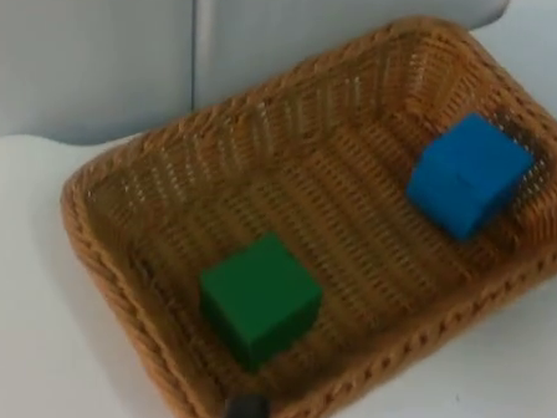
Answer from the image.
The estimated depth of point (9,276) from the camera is 460 millimetres.
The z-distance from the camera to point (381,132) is 534 millimetres.
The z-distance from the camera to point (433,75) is 527 millimetres.
